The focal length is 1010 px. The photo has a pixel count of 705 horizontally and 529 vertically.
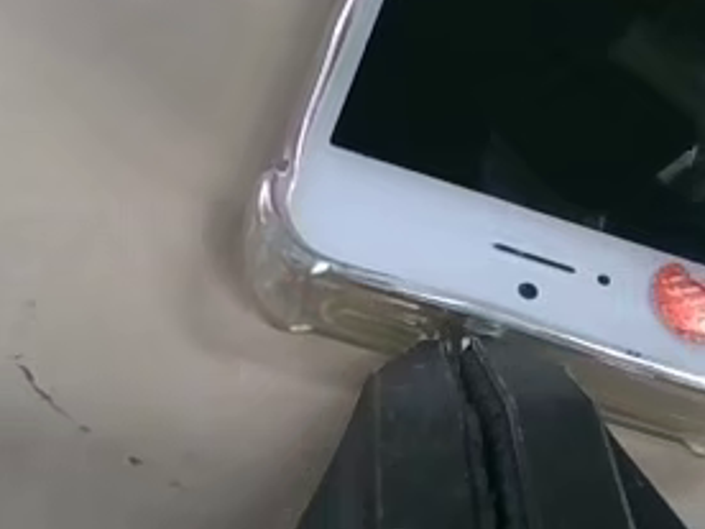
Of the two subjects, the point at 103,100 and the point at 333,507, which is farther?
the point at 103,100

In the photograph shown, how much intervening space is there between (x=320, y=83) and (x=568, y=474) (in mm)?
65

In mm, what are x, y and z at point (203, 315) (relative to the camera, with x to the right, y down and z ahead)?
(-16, 6, 107)

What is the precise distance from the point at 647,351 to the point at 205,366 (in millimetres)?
46

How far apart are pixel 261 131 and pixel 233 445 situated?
43 mm

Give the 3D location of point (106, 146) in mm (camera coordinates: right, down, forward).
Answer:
(-28, -13, 118)

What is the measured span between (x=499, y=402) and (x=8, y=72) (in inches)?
2.92

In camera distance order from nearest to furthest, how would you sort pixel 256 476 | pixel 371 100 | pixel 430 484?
pixel 430 484, pixel 256 476, pixel 371 100

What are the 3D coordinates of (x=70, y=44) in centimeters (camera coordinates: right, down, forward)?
(-3.5, -2.7, 12.7)

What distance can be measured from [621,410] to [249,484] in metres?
0.041

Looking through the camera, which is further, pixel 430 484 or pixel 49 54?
pixel 49 54

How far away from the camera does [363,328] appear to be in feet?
0.349

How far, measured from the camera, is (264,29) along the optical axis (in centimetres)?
13.5

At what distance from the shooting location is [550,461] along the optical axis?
0.239 ft

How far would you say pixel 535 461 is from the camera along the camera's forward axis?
73 millimetres

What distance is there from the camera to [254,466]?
96mm

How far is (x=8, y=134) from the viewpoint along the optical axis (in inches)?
4.60

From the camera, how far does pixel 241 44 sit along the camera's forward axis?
13.2cm

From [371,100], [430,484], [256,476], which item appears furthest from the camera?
[371,100]

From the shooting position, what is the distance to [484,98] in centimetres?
12.4

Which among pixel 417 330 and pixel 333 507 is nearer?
pixel 333 507

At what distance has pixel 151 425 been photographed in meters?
0.097
